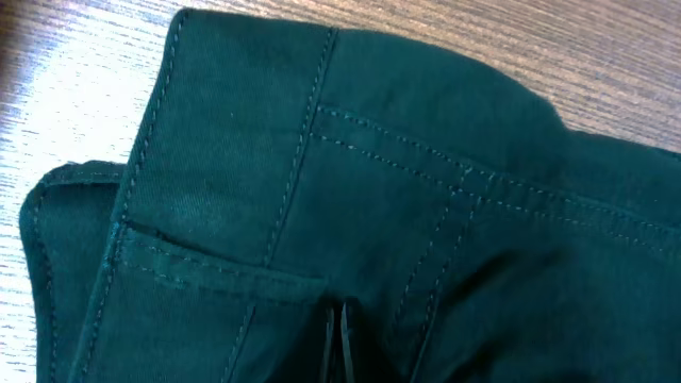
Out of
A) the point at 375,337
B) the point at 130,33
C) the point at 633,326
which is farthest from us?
the point at 633,326

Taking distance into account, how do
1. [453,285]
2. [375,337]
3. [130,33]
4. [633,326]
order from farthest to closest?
[633,326], [453,285], [130,33], [375,337]

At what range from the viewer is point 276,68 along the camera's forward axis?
110mm

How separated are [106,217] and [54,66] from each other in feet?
0.156

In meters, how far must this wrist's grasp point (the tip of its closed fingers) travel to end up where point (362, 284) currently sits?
0.025

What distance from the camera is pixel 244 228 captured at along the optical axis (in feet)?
0.358

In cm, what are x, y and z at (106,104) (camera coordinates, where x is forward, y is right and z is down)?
(10.4, -7.1, -2.7)

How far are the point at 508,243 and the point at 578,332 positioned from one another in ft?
0.184

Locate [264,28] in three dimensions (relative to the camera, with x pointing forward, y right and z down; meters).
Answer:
(0.109, -0.024, -0.052)

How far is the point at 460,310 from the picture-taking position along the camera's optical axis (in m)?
0.131

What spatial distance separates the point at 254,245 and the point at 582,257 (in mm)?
132

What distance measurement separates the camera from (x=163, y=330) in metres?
0.105

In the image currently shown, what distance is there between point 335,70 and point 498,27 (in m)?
0.065

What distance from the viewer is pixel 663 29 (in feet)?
0.454

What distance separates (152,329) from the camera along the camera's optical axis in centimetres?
10.5

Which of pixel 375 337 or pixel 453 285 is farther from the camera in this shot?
pixel 453 285

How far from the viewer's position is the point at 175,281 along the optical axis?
10.6 cm

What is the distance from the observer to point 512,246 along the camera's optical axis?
133 mm

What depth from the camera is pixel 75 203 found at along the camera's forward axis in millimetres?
102

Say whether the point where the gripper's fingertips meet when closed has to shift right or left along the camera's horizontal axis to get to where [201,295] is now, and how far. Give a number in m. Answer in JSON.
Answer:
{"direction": "left", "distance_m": 0.042}

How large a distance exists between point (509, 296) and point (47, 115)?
6.70 inches

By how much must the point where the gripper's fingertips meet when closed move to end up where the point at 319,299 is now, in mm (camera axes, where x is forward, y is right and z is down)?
(17, -6, 1)

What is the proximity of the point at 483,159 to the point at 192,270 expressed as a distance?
10.6 centimetres

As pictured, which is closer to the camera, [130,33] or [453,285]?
[130,33]

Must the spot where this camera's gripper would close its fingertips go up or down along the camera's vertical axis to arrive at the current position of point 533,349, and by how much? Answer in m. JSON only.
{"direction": "down", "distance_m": 0.031}

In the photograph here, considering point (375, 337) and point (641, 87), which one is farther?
point (641, 87)

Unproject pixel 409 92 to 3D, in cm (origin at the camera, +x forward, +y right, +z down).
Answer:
(11.9, 2.3, -3.5)
